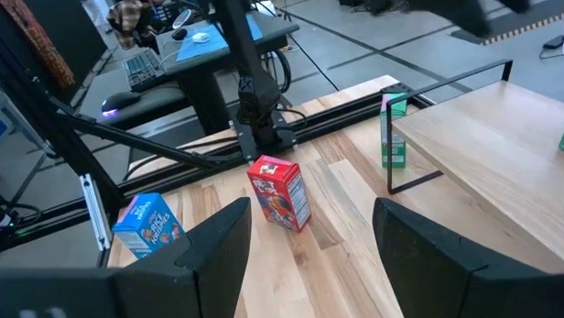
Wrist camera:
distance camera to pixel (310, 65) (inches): 134.1
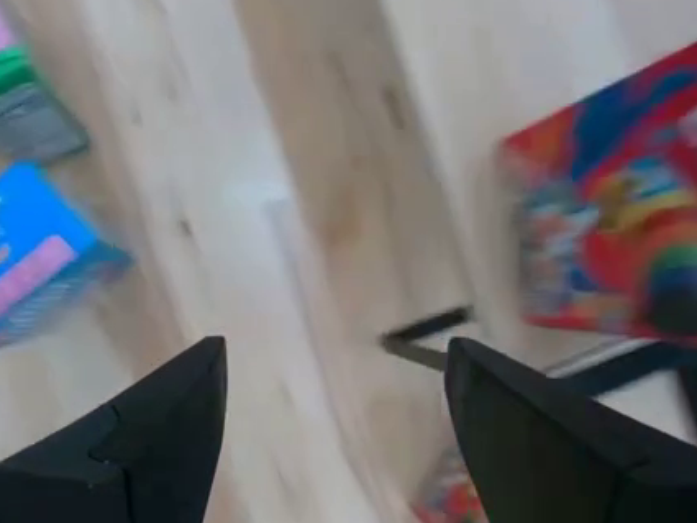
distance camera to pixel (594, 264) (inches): 7.0
